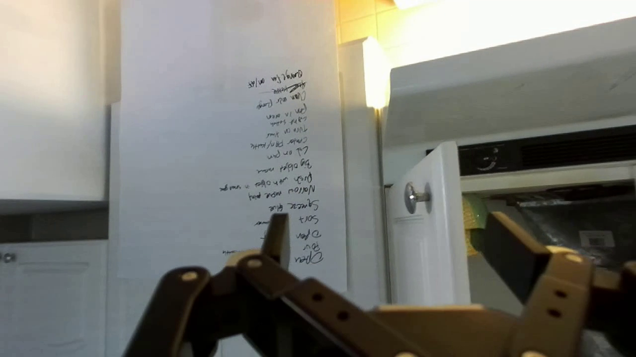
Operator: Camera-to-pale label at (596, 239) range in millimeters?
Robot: About 718 mm.
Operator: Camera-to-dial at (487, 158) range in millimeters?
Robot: About 600 mm.
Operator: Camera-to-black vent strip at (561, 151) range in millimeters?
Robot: About 560 mm.
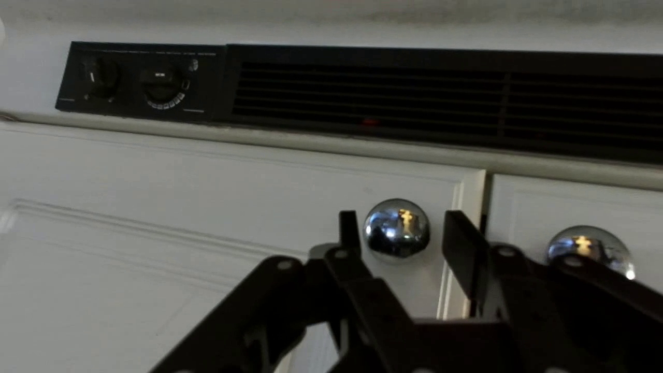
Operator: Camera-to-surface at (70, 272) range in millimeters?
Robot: About 240 mm.
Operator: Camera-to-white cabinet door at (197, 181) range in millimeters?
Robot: About 236 mm.
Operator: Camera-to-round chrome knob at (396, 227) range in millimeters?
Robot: About 181 mm.
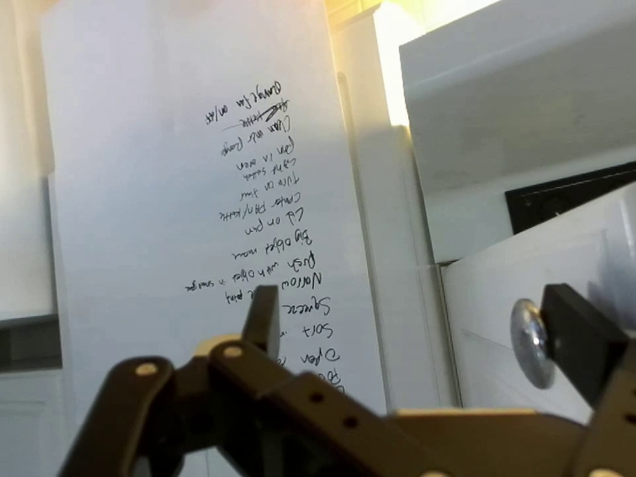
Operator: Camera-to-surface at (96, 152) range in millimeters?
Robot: About 826 mm.
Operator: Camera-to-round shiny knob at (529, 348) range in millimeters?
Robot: About 168 mm.
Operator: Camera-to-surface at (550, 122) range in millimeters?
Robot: About 367 mm.
